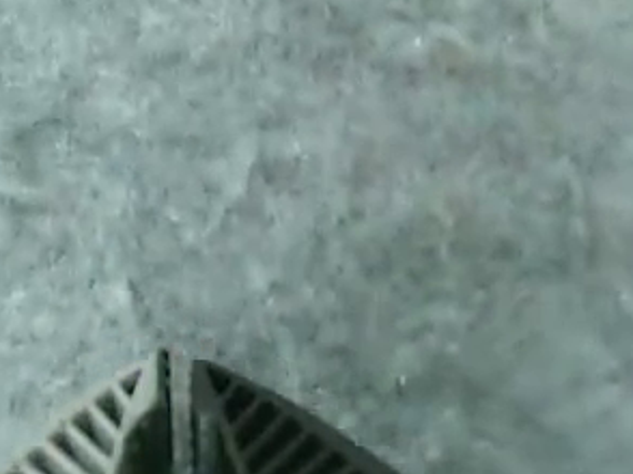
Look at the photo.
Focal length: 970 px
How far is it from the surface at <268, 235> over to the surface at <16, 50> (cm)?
6.1 cm.

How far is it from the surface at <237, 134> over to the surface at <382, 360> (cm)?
4.9 cm.

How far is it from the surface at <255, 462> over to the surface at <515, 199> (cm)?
8.7 cm.

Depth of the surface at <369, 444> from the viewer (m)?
0.161 m.

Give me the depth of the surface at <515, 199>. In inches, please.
7.1 in.

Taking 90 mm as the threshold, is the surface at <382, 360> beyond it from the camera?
Yep.

